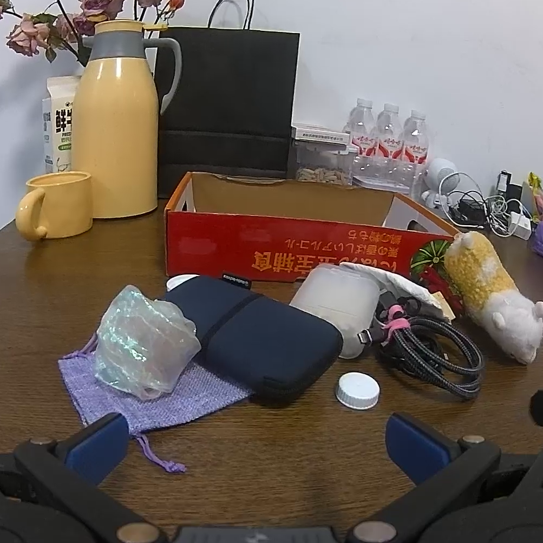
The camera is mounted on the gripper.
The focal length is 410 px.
1. To move the yellow thermos jug toward the middle of the image, do I slide it left or right?
Right.
2. If the plastic bag located at x=147, y=341 were used as a stand-in for the size of the yellow thermos jug, would that underestimate or overestimate the size of the yellow thermos jug?
Underestimate.
3. Suppose the picture is spun 180°: on which side of the yellow thermos jug does the lilac knitted pouch located at x=198, y=393 land, left or right?
Left.
4. Would a camera move just long enough to touch the yellow thermos jug be too short to touch the lilac knitted pouch located at x=198, y=393?
No.
5. If arms enter from the left and right edges of the photo and the nearer arm always does the grasp, should the left arm take the plastic bag located at x=147, y=341?
Yes.
6. Starting at the camera, which would the arm touch after the shorter straight move, the yellow thermos jug or the lilac knitted pouch located at x=198, y=393?
The lilac knitted pouch.
